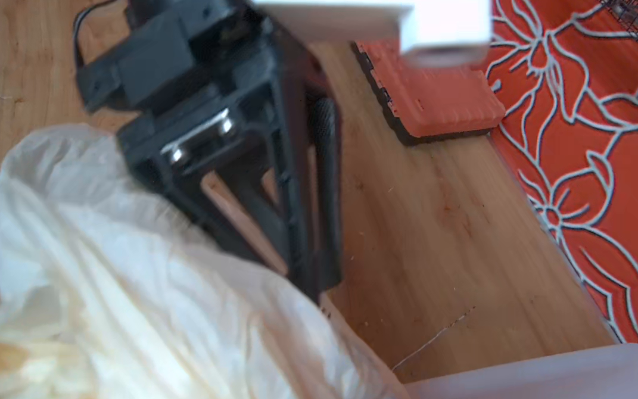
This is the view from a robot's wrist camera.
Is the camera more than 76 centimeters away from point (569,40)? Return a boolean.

False

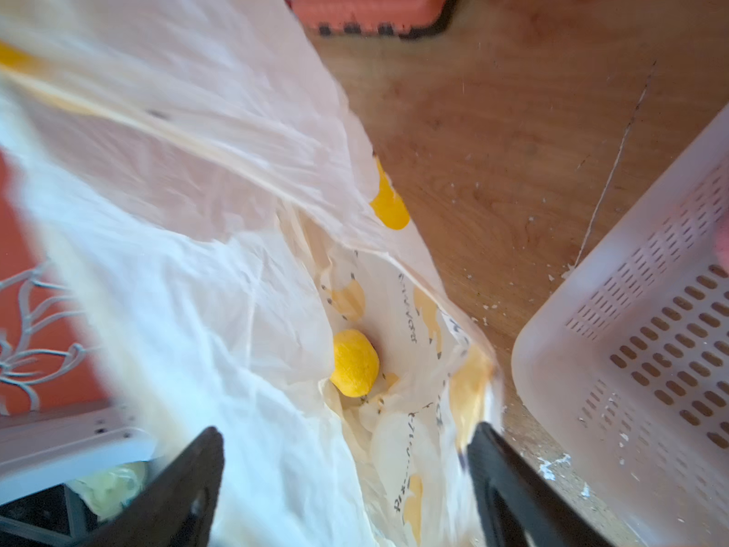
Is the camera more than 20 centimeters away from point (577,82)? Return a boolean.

True

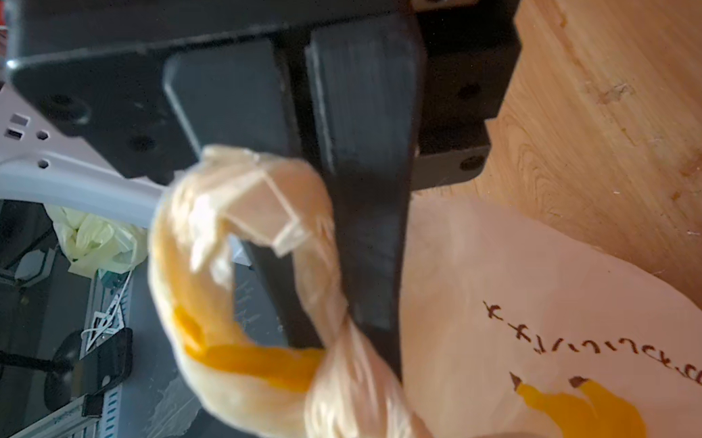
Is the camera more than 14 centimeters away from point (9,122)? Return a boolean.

True

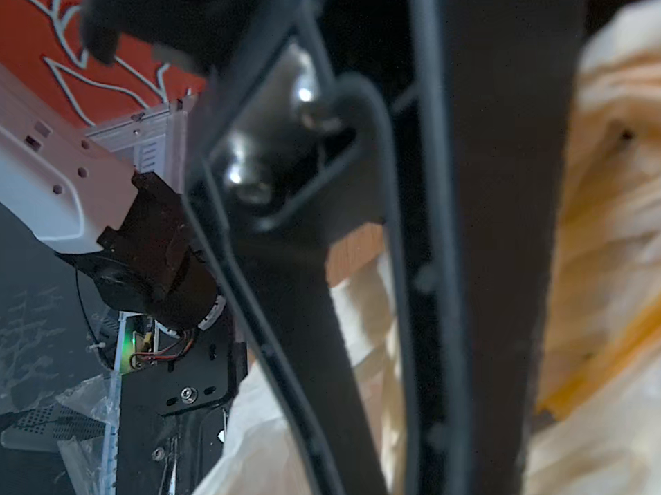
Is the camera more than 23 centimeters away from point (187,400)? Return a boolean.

True

